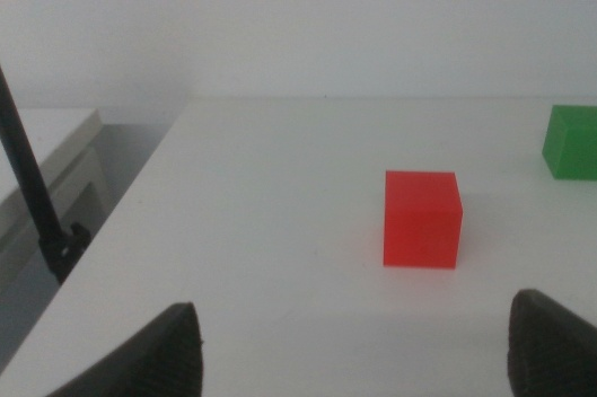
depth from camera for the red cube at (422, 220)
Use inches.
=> 13.6 inches
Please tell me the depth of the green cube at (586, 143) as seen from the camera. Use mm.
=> 450 millimetres
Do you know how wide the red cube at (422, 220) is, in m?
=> 0.052 metres
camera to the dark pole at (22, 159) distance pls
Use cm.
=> 44.4 centimetres
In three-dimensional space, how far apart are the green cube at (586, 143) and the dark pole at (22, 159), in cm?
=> 49.1 centimetres
